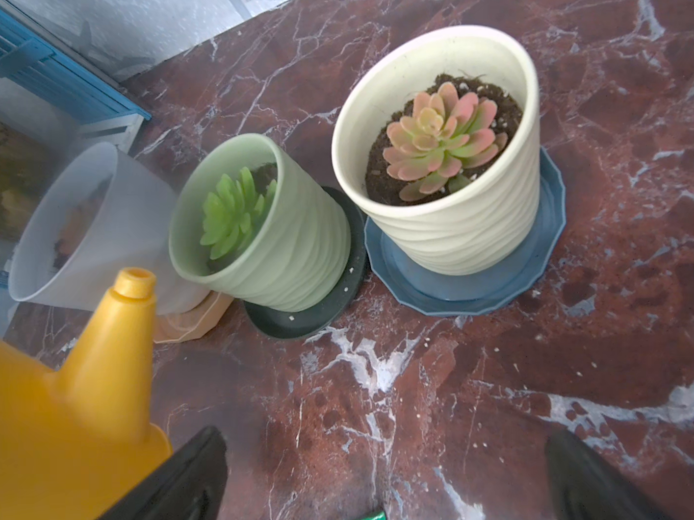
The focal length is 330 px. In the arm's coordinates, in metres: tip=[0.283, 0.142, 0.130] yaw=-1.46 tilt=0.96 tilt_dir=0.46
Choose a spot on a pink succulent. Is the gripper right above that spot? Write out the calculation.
Pink succulent: at (438, 144)
Going straight down, the gripper lands at: (477, 424)
Gap right in the image ≈ 0.012 m, ignoring height (the point only appears left of the landing spot because of the viewpoint)
Gap up in the image ≈ 0.120 m
Image right, in the arm's axes = (cos(yaw), sin(yaw)) = (cos(-1.46), sin(-1.46)) = (0.111, -0.994)
Image up, in the arm's axes = (-sin(yaw), cos(yaw)) = (0.994, 0.111)
Move = gap right × image right + gap up × image up = 0.012 × (0.111, -0.994) + 0.120 × (0.994, 0.111) = (0.121, 0.001) m
New position = tip + move = (0.283, 0.142) + (0.121, 0.001) = (0.404, 0.143) m
Length of the move = √(0.121² + 0.001²) = 0.121 m
Lined up (within 0.02 m)? 0.121 ≥ 0.02, so no
